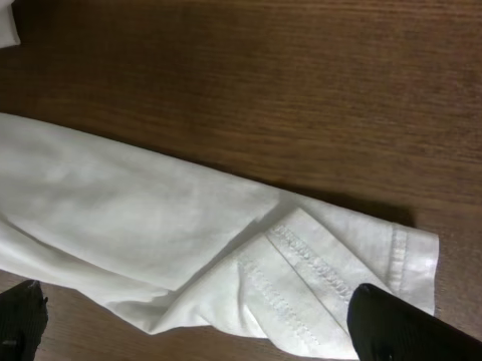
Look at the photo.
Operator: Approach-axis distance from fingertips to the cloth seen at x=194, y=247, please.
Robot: approximately 0.089 meters
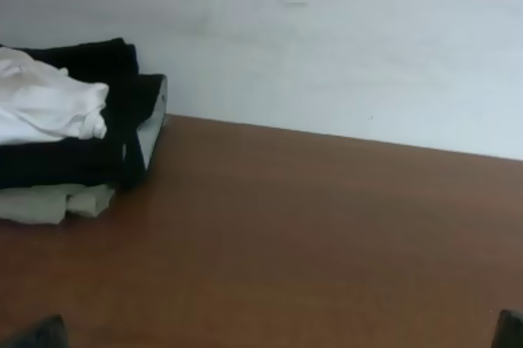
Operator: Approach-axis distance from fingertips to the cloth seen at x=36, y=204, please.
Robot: approximately 0.254 meters
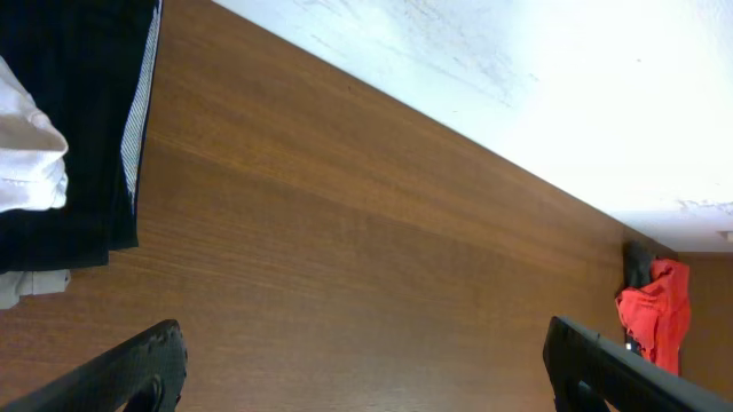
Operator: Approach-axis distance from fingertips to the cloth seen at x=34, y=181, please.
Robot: approximately 0.125 meters
